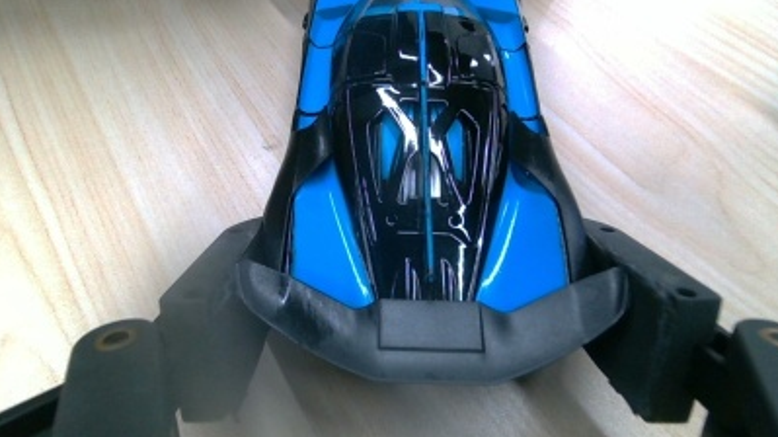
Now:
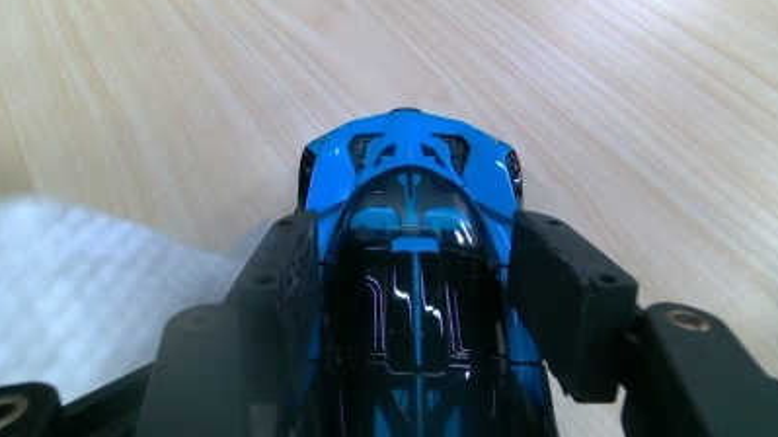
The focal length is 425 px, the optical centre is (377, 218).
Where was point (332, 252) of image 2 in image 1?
[340, 37]
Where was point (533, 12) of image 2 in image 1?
out of view
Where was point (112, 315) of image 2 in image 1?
[128, 120]
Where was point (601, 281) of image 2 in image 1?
on the gripper
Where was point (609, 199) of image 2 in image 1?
[601, 37]
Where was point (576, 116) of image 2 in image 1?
out of view
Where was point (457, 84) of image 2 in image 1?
out of view
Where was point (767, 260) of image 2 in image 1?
[749, 81]
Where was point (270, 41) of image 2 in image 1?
out of view
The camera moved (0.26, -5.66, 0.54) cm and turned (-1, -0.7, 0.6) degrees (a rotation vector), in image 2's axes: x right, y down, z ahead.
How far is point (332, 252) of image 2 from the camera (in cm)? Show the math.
Match in image 1: (340, 37)
Lens distortion: small
With the camera's turn undone = (340, 37) rotated by (1, 0.7, -0.6) degrees = (343, 29)
Parallax in y = 29 - 252 = -223 px
Pixels from centre = 29 - 218 = -189 px
Depth = (focal length * move down - pixels from centre * move ahead) / parallax = (425 * (-5.66) - (-189) * 0.54) / (-223) = (-2405.5 - (-102.06)) / (-223) = -2303.44 / (-223) = 10.3 cm
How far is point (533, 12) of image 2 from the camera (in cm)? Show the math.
Match in image 1: out of view, so can't triangulate
Depth by eye ≈ 19.9 cm
